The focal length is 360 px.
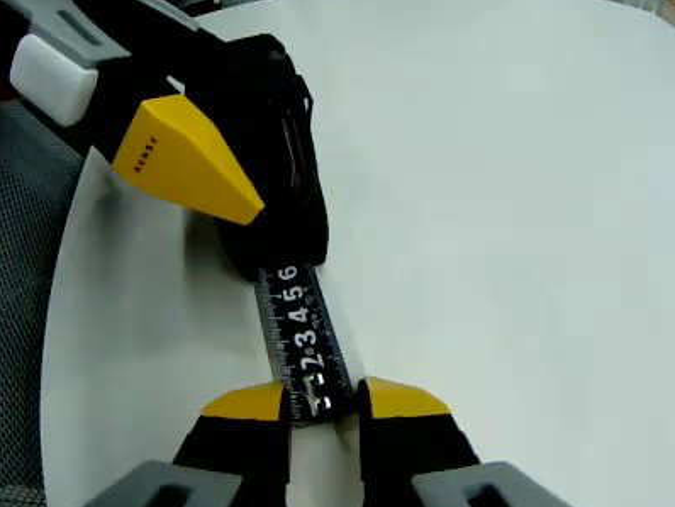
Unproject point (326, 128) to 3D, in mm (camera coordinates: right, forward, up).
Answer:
(-7, 215, 78)

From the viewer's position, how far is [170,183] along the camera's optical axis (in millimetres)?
103

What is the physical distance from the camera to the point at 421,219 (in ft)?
0.564

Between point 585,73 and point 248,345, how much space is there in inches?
14.52

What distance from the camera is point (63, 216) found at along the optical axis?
0.202 meters

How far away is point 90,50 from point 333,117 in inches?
6.34

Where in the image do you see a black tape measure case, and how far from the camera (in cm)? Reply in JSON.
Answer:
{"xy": [272, 158], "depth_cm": 11.9}

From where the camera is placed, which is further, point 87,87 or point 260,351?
point 260,351

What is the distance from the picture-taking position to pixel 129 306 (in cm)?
15.2

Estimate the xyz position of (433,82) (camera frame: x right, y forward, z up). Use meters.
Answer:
(0.073, 0.241, 0.127)

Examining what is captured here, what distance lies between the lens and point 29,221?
17.4 cm

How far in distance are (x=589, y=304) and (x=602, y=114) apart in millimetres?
187

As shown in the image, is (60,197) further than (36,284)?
Yes

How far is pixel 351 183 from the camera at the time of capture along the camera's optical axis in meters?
0.187

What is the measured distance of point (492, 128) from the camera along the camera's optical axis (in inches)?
8.25

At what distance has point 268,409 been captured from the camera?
88 mm

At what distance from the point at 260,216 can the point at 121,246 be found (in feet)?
0.327
